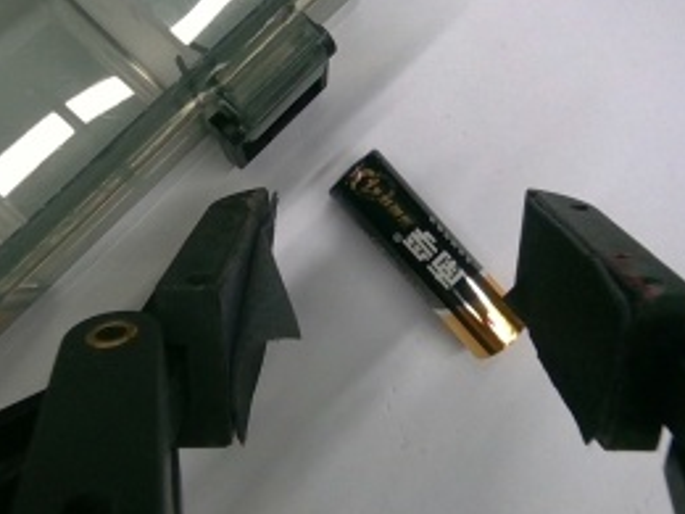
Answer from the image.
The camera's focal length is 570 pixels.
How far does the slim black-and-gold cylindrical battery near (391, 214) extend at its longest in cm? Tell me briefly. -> It's 4.8 centimeters long.
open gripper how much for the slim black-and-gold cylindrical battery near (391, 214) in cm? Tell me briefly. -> Approximately 1.1 centimeters.
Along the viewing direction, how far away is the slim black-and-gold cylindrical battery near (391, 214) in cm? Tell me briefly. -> Its depth is about 11.6 centimeters.
